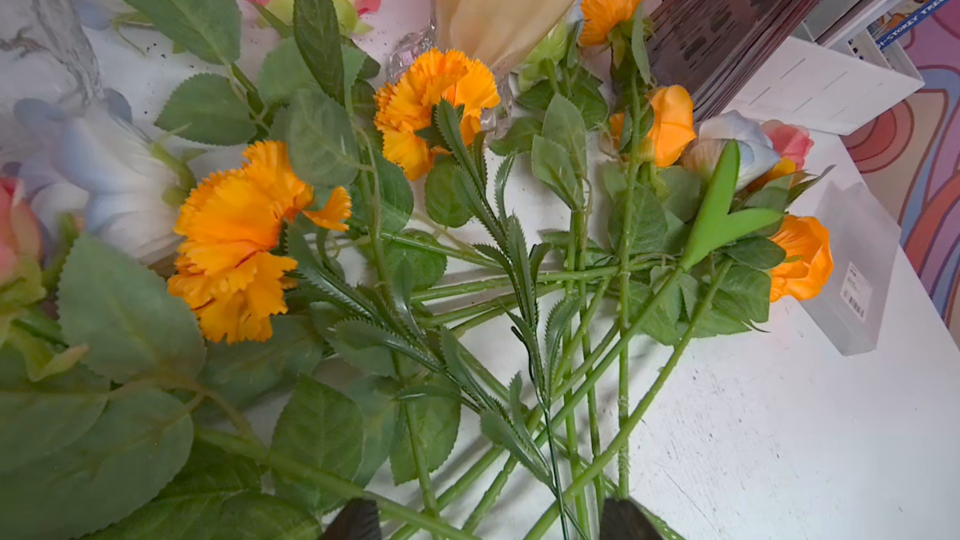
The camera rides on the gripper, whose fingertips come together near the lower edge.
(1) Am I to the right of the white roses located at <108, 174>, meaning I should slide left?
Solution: yes
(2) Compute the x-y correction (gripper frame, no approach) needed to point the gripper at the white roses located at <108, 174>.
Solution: It's 13.2 cm to the left and 4.8 cm up.
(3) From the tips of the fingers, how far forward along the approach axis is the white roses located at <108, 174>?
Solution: 9.0 cm ahead.
